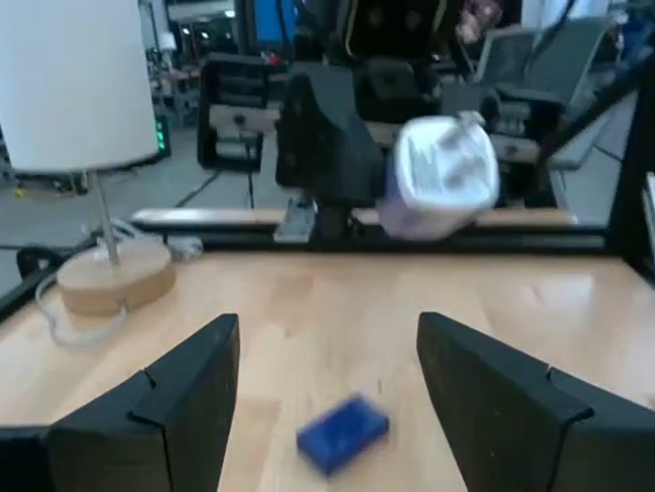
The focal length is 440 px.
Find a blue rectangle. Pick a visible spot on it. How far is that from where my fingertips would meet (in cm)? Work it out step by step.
Where the fingertips would meet: at (327, 328), depth ~ 11.0 cm
Blue rectangle: at (347, 429), depth ~ 30.9 cm
Ahead = object depth - fingertip depth = 30.9 - 11.0 = 19.9 cm
Right of the fingertips ~ 3.3 cm
Down from the fingertips ~ 10.6 cm
Distance = sqrt(ahead**2 + right**2 + down**2) = sqrt(19.9**2 + 3.3**2 + 10.6**2) = 22.8 cm
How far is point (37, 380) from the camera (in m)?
0.409
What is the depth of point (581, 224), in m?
0.599
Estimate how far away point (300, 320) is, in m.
0.471
